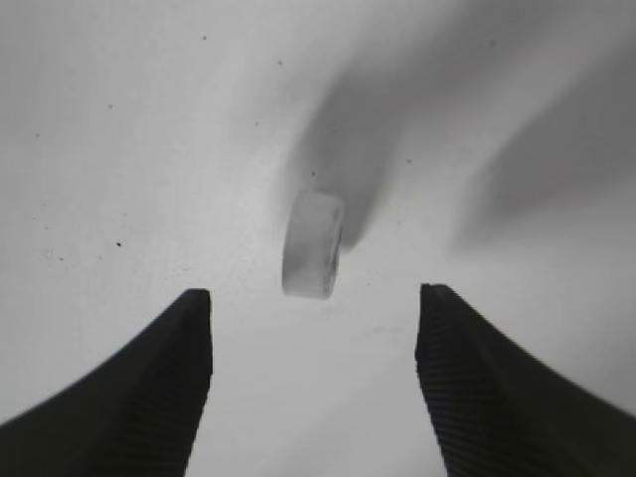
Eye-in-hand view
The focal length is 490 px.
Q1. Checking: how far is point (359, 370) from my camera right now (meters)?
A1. Roughly 0.172 meters.

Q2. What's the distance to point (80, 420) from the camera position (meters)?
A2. Roughly 0.068 meters.

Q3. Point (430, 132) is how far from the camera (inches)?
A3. Roughly 5.0 inches.

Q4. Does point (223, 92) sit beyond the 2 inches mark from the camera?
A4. Yes.

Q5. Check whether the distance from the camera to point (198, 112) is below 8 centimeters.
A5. No.

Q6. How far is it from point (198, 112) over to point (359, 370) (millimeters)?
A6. Roughly 102 millimeters.

